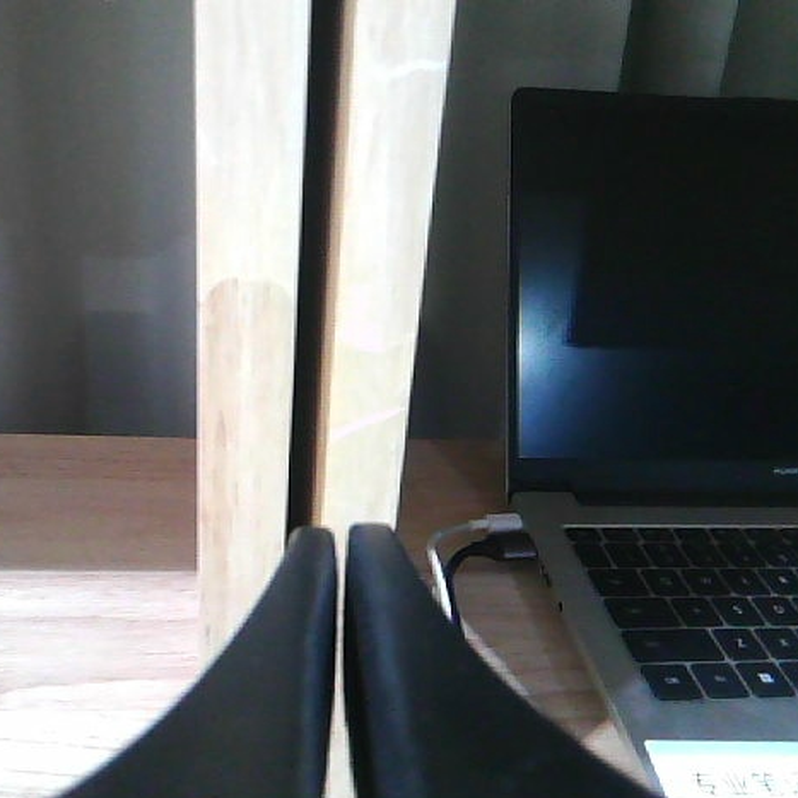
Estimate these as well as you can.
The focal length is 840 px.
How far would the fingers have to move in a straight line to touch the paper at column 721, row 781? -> 238mm
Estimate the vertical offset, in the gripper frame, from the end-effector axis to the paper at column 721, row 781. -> down by 162mm
